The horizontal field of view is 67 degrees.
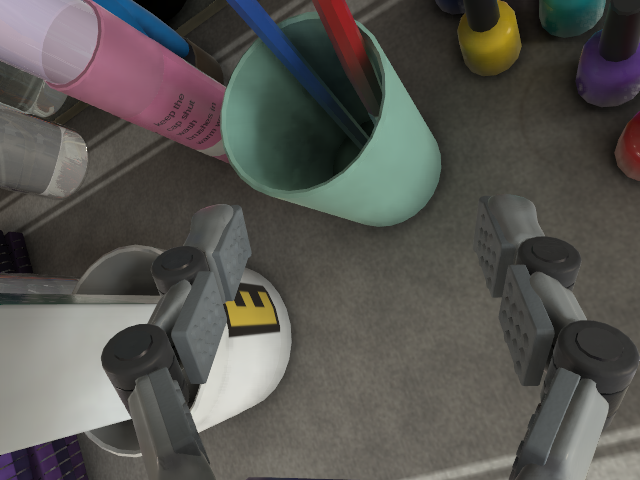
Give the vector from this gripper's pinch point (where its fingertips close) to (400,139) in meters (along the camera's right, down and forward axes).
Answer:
(0.022, -0.041, 0.063)

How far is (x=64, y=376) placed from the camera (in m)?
0.178

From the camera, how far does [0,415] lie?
0.158m

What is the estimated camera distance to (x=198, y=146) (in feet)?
0.926

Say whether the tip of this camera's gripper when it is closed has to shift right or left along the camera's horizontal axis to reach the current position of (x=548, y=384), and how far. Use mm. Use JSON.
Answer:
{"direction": "right", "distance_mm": 29}

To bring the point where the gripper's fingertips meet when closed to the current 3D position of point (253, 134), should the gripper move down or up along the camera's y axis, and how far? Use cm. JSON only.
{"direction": "up", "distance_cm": 4.9}

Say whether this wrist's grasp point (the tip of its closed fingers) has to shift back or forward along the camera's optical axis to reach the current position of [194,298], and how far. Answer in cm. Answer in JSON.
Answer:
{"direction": "back", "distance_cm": 2.5}

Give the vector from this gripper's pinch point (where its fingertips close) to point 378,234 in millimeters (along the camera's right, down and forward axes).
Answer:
(24, -4, 150)

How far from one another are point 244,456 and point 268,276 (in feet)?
0.372

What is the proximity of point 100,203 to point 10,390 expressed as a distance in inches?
9.84

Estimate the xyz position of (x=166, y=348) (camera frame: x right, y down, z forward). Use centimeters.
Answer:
(-3.0, 2.1, 9.4)

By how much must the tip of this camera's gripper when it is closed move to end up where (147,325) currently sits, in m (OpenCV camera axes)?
(-0.046, 0.017, -0.032)

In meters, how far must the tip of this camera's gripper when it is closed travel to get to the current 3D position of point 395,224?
0.150

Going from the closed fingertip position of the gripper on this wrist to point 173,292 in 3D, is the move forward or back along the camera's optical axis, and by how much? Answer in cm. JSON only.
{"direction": "back", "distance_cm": 2.3}

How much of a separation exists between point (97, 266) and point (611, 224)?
0.261 m

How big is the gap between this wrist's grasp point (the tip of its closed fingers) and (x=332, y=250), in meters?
0.162

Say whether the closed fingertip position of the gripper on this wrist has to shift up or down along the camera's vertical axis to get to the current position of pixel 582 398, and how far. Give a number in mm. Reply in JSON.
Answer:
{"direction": "down", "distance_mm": 25}

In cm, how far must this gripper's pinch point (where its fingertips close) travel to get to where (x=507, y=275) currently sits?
4.0

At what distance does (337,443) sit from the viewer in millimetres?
277

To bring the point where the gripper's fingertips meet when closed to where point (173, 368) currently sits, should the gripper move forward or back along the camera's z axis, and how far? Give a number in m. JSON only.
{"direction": "back", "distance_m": 0.033}
